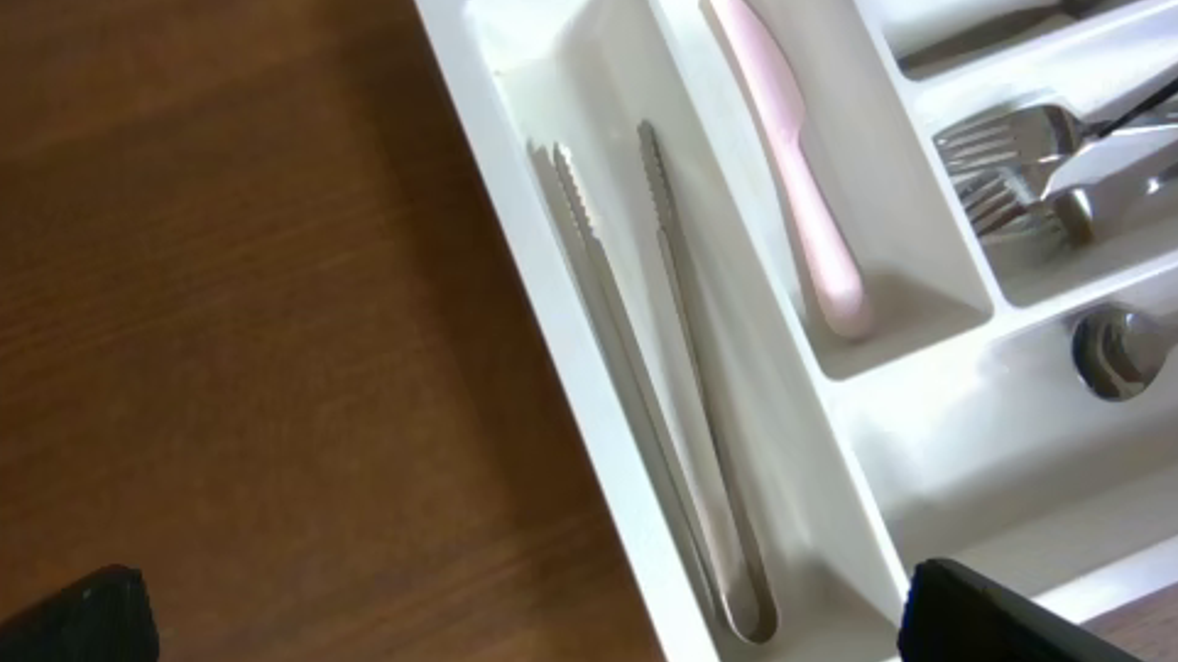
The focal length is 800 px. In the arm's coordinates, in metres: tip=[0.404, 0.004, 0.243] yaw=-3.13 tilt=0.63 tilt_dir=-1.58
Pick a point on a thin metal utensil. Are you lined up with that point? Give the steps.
Thin metal utensil: pixel (718, 530)
Spot straight below the gripper: (522, 502)
Gap right in the image ≈ 0.085 m
Gap up in the image ≈ -0.011 m
Image right, in the arm's axes = (cos(yaw), sin(yaw)) = (cos(-3.13), sin(-3.13)) = (-1.000, -0.012)
Image up, in the arm's axes = (-sin(yaw), cos(yaw)) = (0.012, -1.000)
Move = gap right × image right + gap up × image up = 0.085 × (-1.000, -0.012) + (-0.011) × (0.012, -1.000) = (-0.085, 0.010) m
Target = tip + move = (0.404, 0.004) + (-0.085, 0.010) = (0.319, 0.014) m
Length of the move = √((-0.085)² + 0.010²) = 0.086 m
Lined up (within 0.02 m)? 0.086 ≥ 0.02, so no
